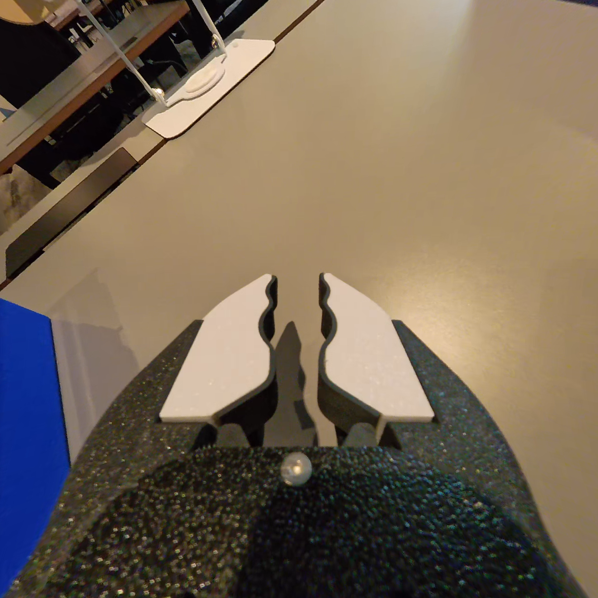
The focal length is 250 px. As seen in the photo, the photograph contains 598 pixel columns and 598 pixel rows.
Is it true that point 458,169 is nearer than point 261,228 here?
Yes

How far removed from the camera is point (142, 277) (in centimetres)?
25.7

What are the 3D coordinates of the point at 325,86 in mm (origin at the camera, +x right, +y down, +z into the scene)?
(31, -247, 292)

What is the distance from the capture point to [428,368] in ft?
0.25

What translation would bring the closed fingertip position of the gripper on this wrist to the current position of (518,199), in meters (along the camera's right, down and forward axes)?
(0.139, -0.053, 0.014)

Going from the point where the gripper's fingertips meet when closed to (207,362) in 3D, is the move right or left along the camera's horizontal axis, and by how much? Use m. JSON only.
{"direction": "left", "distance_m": 0.028}

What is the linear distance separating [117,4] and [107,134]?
5.218 feet

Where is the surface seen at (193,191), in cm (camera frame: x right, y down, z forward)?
(-12.3, -12.5, 29.3)

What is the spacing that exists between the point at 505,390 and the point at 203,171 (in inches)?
13.66

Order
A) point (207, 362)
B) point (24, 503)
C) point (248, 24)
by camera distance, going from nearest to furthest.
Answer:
point (207, 362) → point (24, 503) → point (248, 24)

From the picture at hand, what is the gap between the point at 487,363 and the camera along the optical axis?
128 mm

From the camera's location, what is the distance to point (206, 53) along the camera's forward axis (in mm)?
1559

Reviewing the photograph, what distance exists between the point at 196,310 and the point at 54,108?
1658mm

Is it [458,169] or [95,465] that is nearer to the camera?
[95,465]

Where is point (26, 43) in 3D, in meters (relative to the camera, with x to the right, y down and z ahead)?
(-1.904, -1.780, 1.750)

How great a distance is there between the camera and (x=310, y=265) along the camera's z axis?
0.632 feet

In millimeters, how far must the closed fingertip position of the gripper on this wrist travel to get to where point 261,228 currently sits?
105

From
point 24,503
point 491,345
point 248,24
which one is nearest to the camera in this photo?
point 491,345

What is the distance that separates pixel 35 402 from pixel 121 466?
0.23m

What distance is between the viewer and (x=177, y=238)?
26.6cm

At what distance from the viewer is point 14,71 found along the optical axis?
176.7cm

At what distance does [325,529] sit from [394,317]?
127 millimetres

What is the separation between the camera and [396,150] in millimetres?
212

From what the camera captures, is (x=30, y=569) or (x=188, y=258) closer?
(x=30, y=569)

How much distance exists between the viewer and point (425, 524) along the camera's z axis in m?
0.04

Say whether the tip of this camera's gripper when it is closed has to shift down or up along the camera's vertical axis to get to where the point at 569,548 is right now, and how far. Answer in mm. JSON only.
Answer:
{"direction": "down", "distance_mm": 105}

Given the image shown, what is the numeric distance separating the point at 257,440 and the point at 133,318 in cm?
17.0
